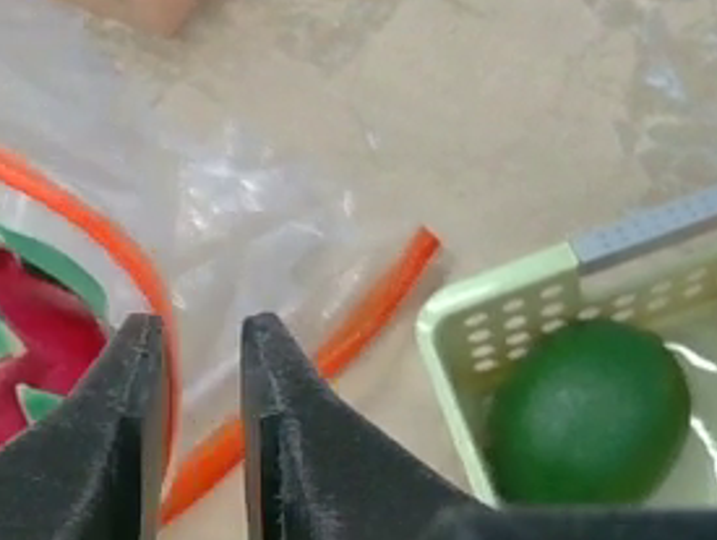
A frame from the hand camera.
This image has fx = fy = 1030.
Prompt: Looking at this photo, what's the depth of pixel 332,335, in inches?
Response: 18.7 in

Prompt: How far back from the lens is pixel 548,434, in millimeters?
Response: 382 mm

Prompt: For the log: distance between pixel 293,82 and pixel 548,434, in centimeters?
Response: 24.1 cm

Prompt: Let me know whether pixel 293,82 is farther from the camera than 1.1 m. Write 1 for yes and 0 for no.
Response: 0

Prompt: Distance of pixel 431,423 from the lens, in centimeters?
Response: 45.4 cm

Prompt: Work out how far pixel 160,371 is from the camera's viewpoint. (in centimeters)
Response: 12.3 cm

